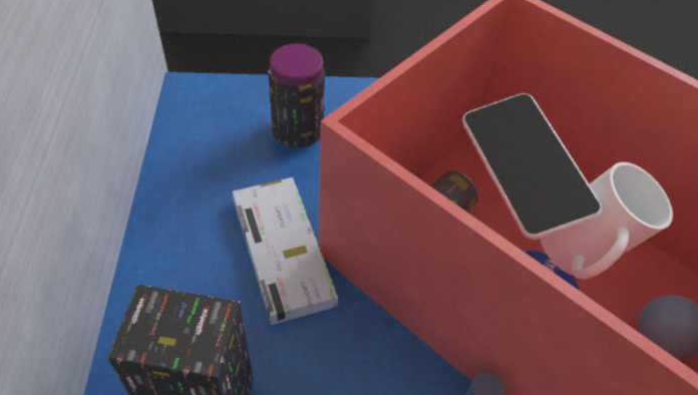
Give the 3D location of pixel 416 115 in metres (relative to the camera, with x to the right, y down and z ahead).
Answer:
(0.074, -0.090, 0.727)

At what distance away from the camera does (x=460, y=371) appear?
687 mm

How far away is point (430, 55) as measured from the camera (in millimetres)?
667

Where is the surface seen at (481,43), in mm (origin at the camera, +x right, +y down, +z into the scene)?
(149, -173, 748)

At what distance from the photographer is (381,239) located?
2.111 feet

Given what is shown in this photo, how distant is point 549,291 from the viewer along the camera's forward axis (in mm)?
507

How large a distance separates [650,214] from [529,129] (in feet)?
0.470

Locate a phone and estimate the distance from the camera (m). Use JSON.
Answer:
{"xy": [531, 166], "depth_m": 0.650}

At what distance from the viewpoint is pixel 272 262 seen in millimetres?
735

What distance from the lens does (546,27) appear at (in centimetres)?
72.6

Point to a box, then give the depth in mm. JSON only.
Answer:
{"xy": [185, 362], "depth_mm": 508}

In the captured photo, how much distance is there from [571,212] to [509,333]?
130 mm

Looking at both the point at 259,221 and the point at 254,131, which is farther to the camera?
the point at 254,131

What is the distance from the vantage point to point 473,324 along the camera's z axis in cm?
61.3

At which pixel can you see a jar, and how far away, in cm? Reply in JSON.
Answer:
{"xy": [296, 94], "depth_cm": 79.0}

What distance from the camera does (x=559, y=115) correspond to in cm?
78.4

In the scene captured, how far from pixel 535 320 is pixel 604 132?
305 millimetres

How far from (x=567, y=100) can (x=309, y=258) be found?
1.133 ft

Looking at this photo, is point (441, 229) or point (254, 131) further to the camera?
point (254, 131)

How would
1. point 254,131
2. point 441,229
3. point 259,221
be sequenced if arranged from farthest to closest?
point 254,131 > point 259,221 > point 441,229
